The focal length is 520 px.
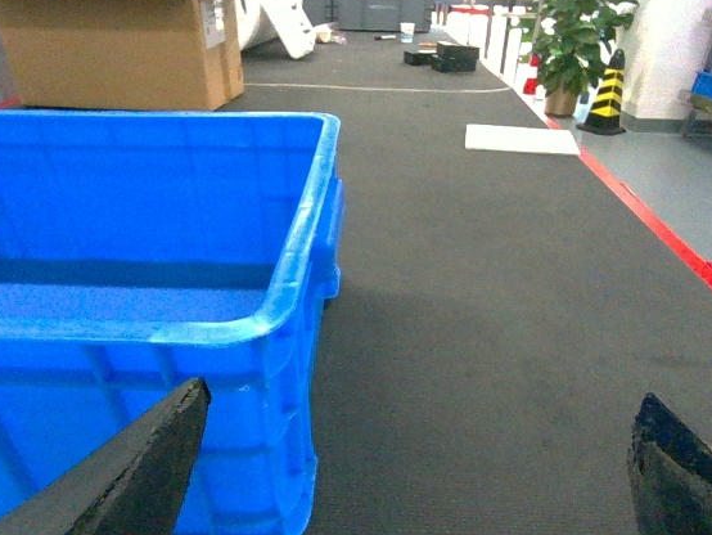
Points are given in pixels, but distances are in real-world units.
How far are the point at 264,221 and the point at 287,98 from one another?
89.8 centimetres

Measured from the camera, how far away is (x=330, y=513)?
311 millimetres

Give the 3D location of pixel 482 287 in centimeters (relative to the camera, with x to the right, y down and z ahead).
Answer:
(13.5, 2.2, 54.8)

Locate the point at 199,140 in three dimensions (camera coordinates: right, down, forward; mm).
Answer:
(-143, -116, 476)

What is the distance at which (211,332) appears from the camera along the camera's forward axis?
20.0 centimetres

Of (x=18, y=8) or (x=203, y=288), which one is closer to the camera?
(x=203, y=288)

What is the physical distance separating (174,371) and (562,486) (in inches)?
10.32

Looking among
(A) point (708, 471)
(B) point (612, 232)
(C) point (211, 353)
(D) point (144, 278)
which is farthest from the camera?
(B) point (612, 232)

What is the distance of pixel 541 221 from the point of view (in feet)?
2.316

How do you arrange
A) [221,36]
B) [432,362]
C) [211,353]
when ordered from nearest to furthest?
[211,353]
[432,362]
[221,36]

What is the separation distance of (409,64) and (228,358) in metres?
1.787

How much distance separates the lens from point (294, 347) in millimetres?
243

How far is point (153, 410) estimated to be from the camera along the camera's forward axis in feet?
0.290

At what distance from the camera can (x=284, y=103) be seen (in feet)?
4.142

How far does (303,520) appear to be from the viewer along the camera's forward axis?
30.0 cm

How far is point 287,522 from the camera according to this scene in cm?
28.4

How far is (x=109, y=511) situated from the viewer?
0.231ft

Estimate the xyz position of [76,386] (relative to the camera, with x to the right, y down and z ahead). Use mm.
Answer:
(-116, 50, 213)

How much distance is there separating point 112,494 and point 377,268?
20.13 inches

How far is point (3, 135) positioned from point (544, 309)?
54.6 centimetres

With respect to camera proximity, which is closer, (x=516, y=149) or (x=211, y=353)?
(x=211, y=353)

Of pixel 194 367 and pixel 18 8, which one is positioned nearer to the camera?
pixel 194 367

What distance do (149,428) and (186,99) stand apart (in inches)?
47.07
